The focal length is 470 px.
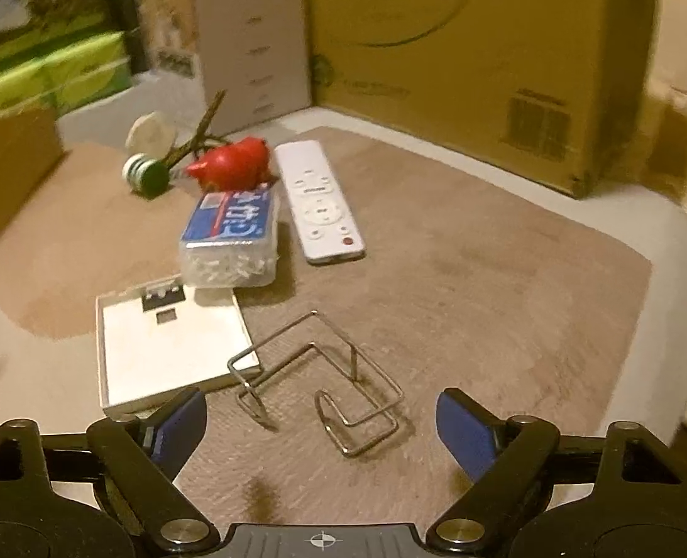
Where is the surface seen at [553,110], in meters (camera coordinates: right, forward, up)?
(0.169, 0.331, 0.134)

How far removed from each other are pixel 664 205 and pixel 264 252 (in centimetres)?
35.3

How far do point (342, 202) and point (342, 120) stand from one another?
0.614ft

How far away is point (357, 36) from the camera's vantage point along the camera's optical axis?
42.8 centimetres

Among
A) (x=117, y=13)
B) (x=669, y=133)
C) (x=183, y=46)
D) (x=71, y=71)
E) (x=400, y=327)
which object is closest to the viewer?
(x=400, y=327)

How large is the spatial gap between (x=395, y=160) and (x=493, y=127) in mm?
93

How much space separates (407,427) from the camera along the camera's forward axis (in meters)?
0.211

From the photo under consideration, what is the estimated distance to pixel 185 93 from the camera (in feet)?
1.504

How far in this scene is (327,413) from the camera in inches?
8.60

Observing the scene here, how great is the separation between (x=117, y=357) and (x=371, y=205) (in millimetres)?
213

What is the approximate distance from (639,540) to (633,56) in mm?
451

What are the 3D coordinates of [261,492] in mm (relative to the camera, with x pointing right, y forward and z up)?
(-35, 187, -93)

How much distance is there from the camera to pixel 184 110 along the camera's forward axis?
0.480 meters

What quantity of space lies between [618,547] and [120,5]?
0.871 metres

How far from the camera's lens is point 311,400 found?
224mm

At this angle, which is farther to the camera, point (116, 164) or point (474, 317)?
point (116, 164)

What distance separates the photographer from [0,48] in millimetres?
497

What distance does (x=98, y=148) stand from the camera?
1.539 ft

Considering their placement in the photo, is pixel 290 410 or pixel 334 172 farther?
pixel 334 172

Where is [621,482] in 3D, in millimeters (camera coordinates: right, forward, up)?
(47, 63, -34)

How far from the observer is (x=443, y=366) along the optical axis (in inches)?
9.37

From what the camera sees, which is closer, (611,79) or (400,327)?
(400,327)

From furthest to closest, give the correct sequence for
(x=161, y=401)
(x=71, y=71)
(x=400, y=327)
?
(x=71, y=71), (x=400, y=327), (x=161, y=401)
